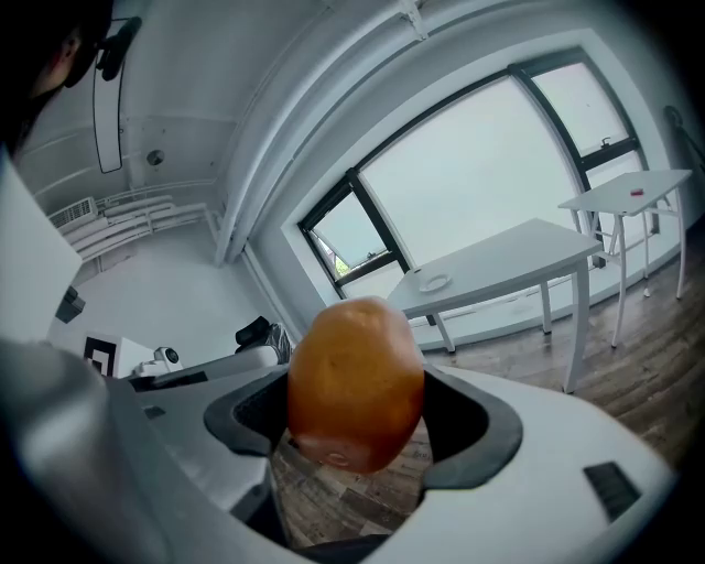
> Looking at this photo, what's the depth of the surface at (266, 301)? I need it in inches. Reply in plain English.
The estimated depth of the surface at (266, 301) from the camera is 89.5 in.
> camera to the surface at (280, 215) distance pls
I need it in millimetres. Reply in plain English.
The estimated depth of the surface at (280, 215) from the camera is 1622 mm.
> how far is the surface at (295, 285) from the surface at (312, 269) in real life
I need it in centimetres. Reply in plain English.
The estimated distance from the surface at (295, 285) to the surface at (312, 269) is 35.1 cm.
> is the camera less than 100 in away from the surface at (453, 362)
yep
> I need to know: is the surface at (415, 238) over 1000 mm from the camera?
yep
